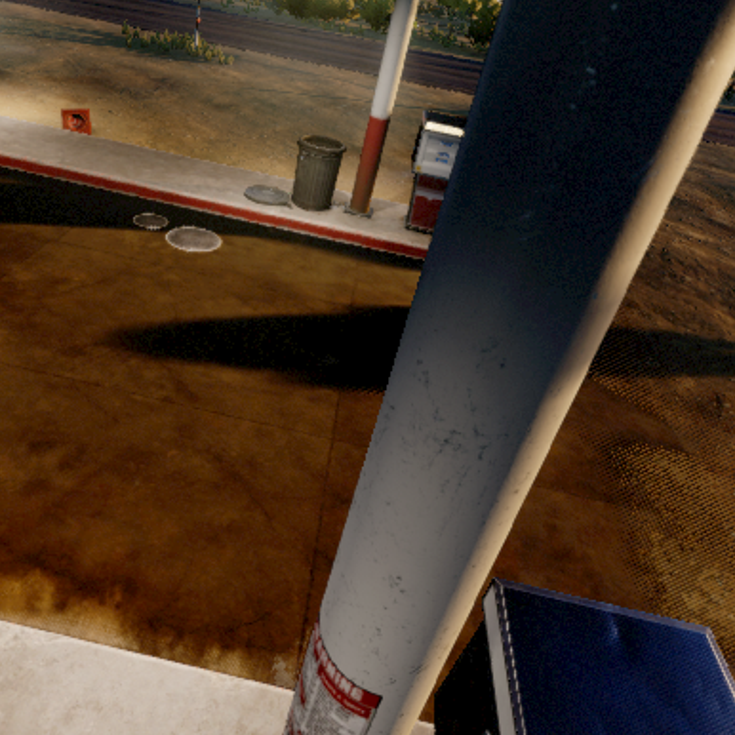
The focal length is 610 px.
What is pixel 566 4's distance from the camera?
2.03 ft

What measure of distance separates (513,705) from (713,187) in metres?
14.9

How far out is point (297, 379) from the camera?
5.46 m

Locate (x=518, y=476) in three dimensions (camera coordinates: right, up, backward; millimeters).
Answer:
(227, -159, -989)

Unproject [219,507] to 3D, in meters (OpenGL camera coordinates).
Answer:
(-1.00, -0.91, -4.18)

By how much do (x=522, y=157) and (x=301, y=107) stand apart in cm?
1329

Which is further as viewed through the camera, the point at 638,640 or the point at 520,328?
the point at 638,640

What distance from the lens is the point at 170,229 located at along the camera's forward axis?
23.7 ft

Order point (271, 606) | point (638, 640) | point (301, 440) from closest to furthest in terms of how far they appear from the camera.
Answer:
1. point (638, 640)
2. point (271, 606)
3. point (301, 440)

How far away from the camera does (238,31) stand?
1931cm

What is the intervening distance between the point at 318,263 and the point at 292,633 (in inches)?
183

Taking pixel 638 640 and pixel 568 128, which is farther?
pixel 638 640

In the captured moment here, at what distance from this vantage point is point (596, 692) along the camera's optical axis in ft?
6.10

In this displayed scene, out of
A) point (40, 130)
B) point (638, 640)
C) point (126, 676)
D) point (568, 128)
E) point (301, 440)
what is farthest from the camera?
point (40, 130)

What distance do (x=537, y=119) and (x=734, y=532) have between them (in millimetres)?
5597

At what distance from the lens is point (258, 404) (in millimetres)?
5081

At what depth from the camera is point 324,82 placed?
589 inches

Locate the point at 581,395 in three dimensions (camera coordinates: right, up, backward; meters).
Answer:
(2.10, -0.22, -6.35)

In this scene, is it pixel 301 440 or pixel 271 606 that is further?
pixel 301 440

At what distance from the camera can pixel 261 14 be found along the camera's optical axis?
25.4 metres

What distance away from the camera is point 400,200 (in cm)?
984

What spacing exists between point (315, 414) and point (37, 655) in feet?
8.61

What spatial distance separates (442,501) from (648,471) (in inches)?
208
